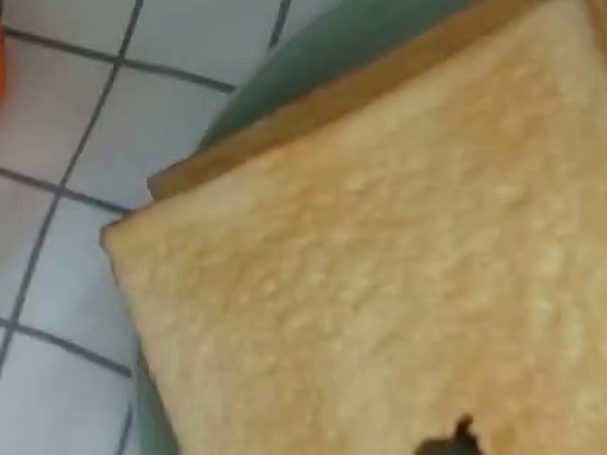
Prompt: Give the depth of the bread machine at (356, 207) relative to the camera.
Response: I'd need a view that shows the bread machine, and this one doesn't.

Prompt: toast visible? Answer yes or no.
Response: yes

